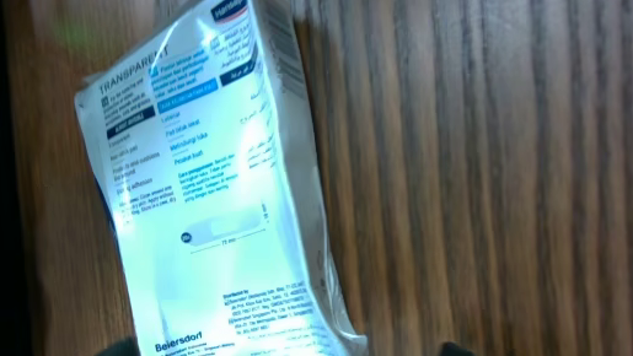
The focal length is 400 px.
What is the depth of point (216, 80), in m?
0.111
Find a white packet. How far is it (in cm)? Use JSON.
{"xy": [196, 118], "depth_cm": 11.4}
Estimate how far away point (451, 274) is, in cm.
10.7
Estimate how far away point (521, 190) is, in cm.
10.0
